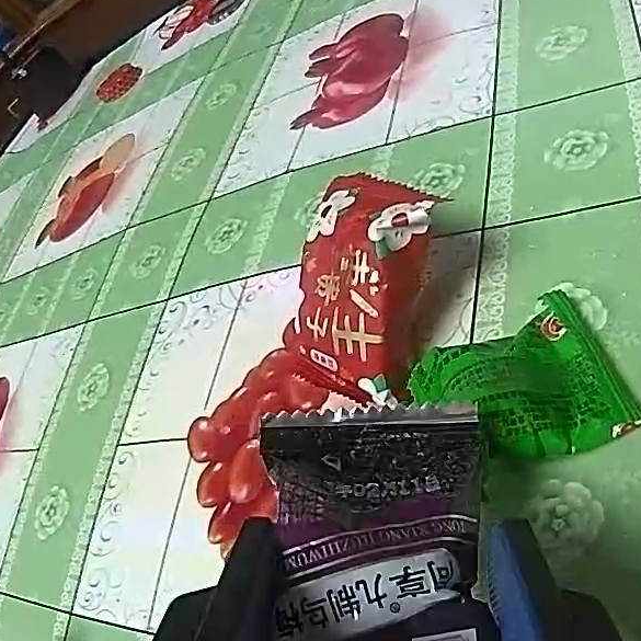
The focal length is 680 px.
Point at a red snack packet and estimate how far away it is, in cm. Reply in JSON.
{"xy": [366, 252], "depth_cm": 17.5}
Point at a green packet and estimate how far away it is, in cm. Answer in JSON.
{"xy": [549, 395], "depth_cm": 15.9}
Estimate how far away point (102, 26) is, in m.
1.207
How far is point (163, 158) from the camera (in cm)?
36.1
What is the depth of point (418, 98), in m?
0.268
